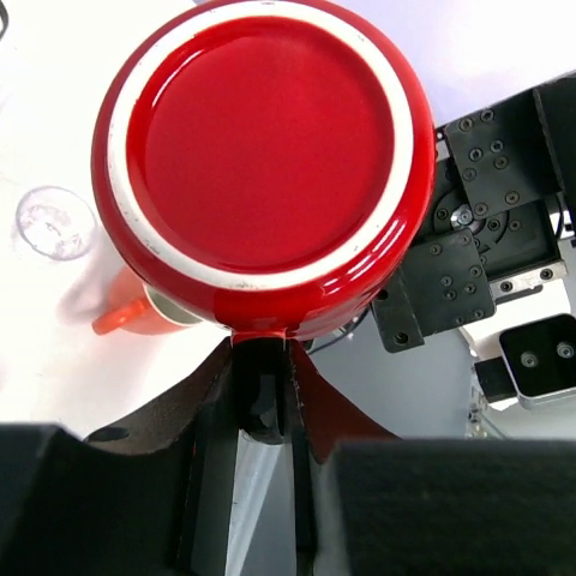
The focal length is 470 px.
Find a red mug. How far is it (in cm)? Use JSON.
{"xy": [264, 135], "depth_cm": 12.2}
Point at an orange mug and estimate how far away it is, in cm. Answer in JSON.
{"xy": [136, 309], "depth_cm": 38.3}
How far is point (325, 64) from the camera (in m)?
0.123
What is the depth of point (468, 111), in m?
0.701
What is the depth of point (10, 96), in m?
0.443
